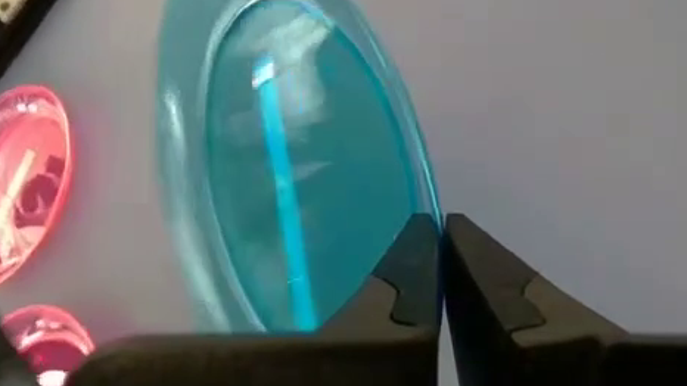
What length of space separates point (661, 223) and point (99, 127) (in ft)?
1.269

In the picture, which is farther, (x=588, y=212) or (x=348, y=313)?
(x=588, y=212)

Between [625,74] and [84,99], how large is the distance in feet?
1.313

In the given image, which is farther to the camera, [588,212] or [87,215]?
[87,215]

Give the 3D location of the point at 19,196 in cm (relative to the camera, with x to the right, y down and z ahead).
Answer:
(-26.4, 0.2, 42.0)

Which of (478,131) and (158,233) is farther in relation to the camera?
(158,233)

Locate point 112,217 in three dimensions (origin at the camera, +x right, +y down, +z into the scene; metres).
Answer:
(-0.161, 0.017, 0.356)

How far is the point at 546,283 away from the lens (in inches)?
2.82

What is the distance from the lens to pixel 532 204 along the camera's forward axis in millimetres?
213

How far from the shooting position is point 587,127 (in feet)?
0.688

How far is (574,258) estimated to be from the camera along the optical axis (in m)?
0.200

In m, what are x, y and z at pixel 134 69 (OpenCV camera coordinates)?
(-0.162, -0.097, 0.388)

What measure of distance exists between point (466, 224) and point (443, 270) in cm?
1.6

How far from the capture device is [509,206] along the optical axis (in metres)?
0.218

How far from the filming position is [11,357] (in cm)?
16.7

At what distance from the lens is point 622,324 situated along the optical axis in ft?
0.609

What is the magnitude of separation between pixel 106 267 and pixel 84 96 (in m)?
0.157

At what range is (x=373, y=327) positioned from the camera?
0.062 metres

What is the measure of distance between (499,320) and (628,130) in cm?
17.9

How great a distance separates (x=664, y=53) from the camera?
0.659ft

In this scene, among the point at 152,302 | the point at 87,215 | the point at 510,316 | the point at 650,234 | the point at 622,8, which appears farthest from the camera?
the point at 87,215

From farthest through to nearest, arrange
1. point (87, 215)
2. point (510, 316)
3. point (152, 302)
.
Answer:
1. point (87, 215)
2. point (152, 302)
3. point (510, 316)

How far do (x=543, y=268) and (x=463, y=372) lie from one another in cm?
13.6
